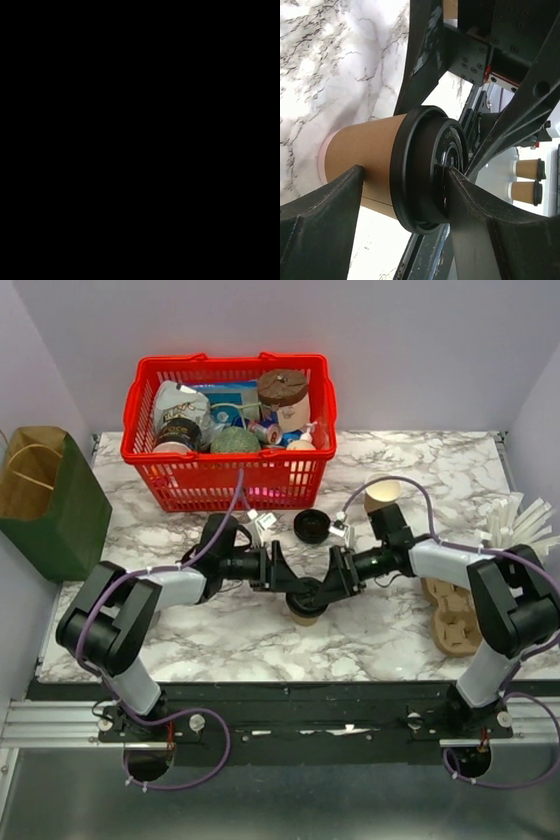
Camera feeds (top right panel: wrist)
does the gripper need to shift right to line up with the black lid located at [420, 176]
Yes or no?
yes
